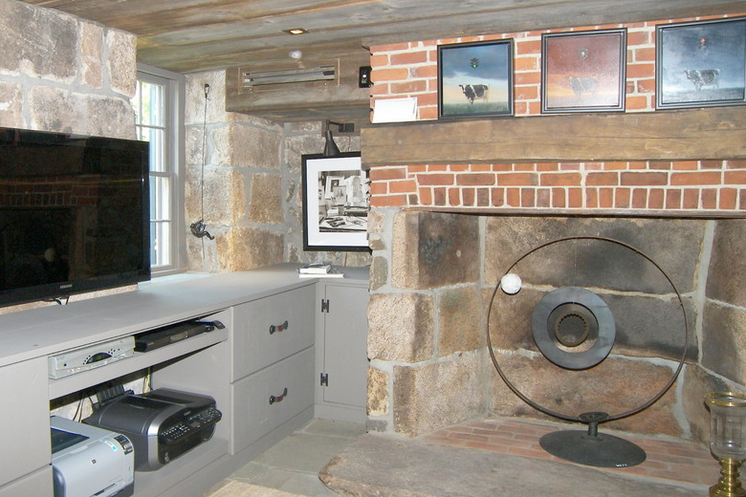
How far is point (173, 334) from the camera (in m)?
2.682
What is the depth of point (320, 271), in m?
3.857
